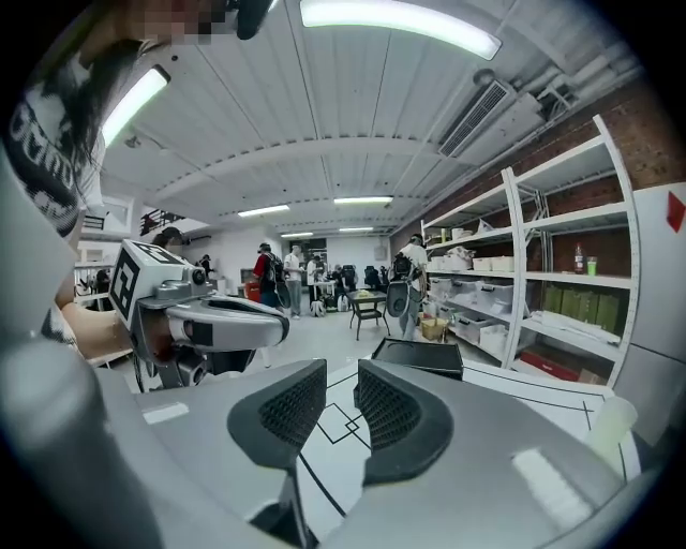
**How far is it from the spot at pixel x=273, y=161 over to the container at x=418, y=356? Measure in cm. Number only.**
277.2

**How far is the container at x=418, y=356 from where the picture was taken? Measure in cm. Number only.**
42.0

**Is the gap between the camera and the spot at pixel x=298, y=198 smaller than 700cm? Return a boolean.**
True

